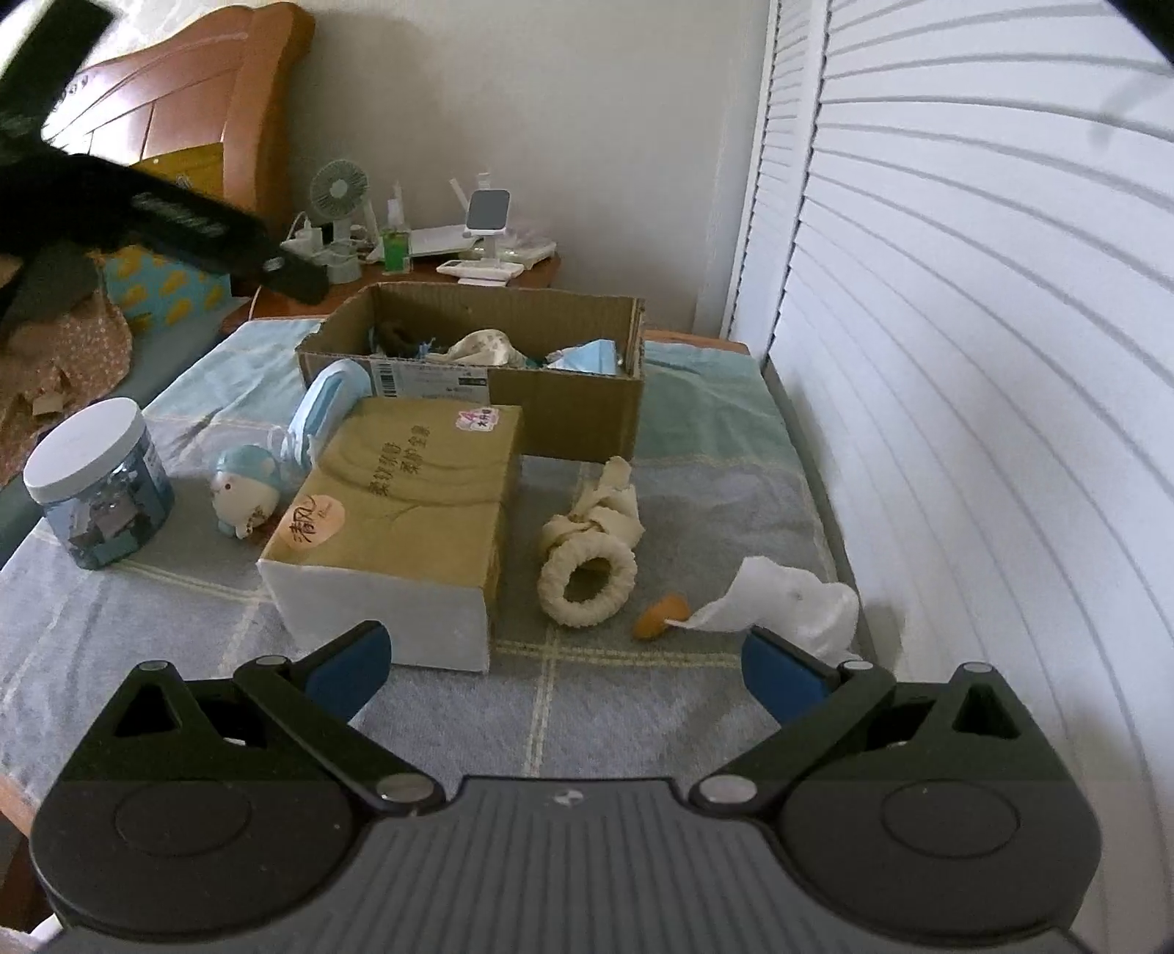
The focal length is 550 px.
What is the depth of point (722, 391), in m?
0.437
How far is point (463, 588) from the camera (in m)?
0.195
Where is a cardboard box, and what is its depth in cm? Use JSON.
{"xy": [577, 415], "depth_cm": 32.6}
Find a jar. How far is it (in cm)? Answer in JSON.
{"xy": [103, 475], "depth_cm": 23.4}
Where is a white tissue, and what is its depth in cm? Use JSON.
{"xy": [813, 614], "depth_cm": 22.6}
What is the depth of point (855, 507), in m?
0.307
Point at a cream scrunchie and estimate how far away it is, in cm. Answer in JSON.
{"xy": [601, 528], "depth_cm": 26.6}
